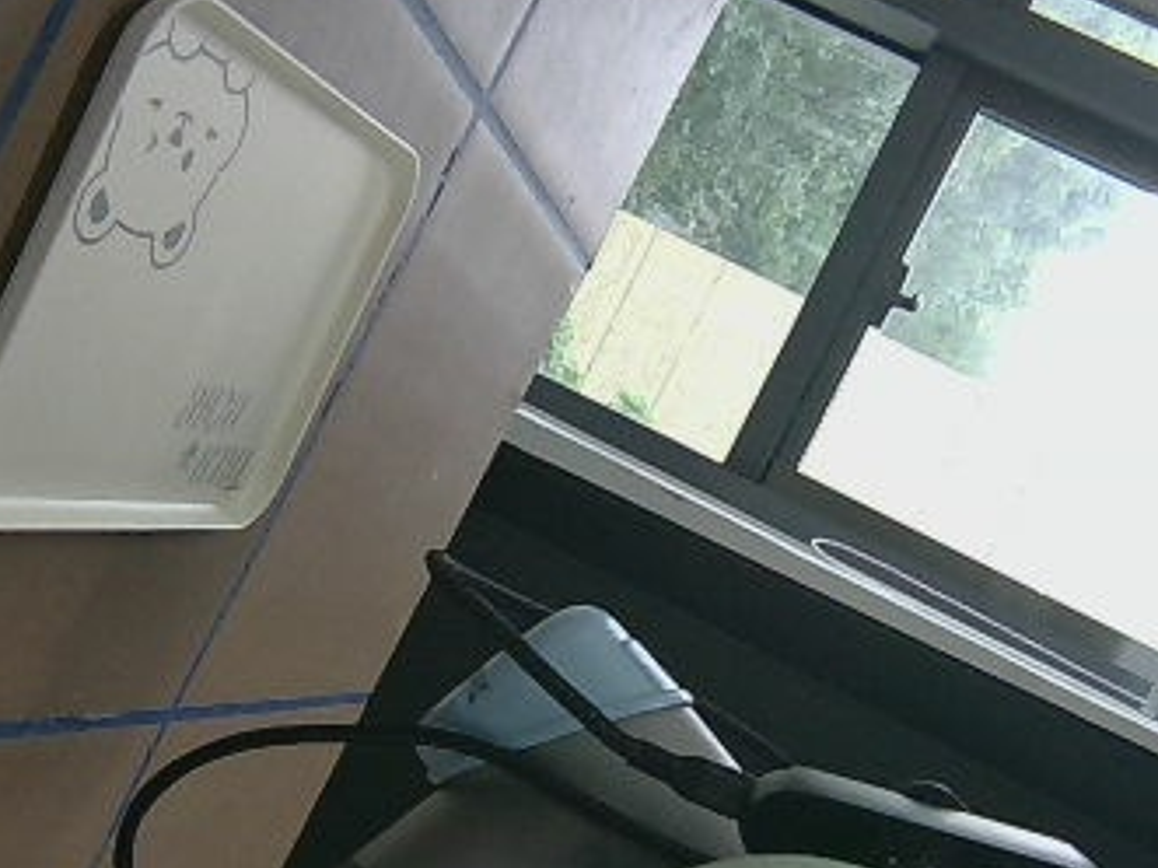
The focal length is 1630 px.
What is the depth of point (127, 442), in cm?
72.3
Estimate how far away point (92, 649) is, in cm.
79.7
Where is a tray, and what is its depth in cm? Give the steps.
Pixel: (190, 285)
Edges: (82, 527), (293, 61)
Size in the image = √((293 - 82)² + (527 - 61)²) = 512 px
Actual size ≈ 22.0 cm
Depth = focal length × actual size / size in the image = 1630 × 22.0 / 512 = 70.0 cm
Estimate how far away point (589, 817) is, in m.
0.498
